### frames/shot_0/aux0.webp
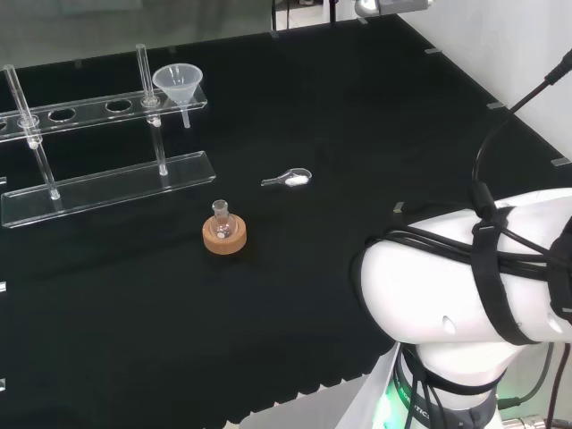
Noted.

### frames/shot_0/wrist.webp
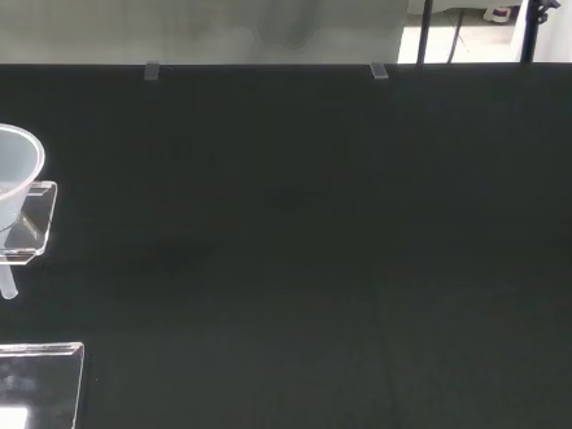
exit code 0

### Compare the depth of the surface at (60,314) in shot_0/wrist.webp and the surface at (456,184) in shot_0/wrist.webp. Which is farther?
The surface at (456,184) in shot_0/wrist.webp is more distant.

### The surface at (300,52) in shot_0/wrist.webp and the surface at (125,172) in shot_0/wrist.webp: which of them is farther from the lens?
Looks like the surface at (300,52) in shot_0/wrist.webp.

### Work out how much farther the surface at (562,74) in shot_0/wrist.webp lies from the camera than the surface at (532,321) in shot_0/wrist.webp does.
It's 38.6cm deeper.

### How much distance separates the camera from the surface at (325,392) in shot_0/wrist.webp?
The depth is 63.3cm.

